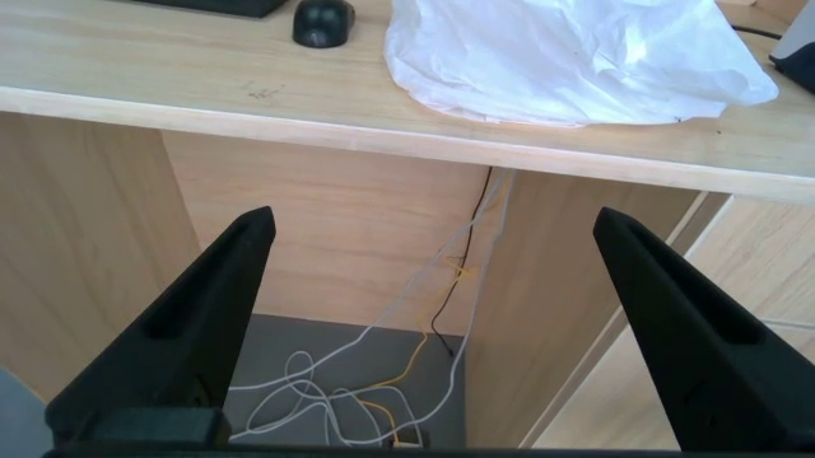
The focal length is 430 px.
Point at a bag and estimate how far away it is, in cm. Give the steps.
Pixel: (574, 57)
Edges: (387, 63), (758, 63)
Size in the image = 758 − 387 = 371 px
Real size ≈ 23.5 cm
Depth = focal length × real size ÷ size in the image = 430 × 23.5 ÷ 371 = 27.2 cm
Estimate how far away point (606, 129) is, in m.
0.30
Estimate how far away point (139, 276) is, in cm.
84.6
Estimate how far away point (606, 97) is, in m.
0.27
